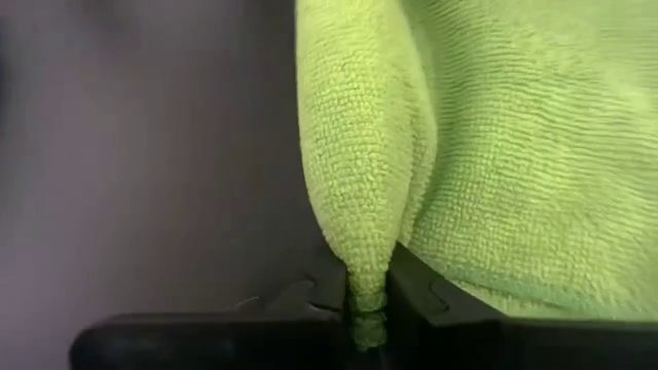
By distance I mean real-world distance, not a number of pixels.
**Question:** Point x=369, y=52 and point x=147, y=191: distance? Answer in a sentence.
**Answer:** In the real scene, point x=369, y=52 and point x=147, y=191 are separated by 0.091m, point to point.

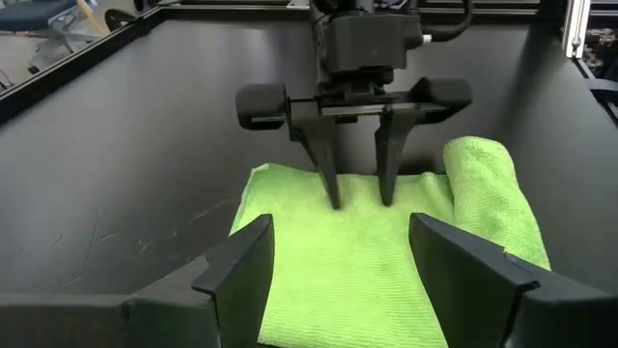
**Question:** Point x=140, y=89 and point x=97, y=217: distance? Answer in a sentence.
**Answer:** In the real scene, point x=140, y=89 and point x=97, y=217 are separated by 0.252m, point to point.

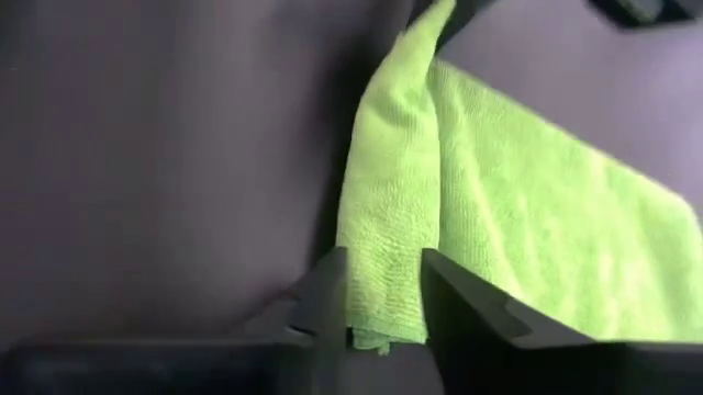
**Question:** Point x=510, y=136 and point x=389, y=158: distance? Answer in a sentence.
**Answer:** In the real scene, point x=510, y=136 and point x=389, y=158 are separated by 0.097m, point to point.

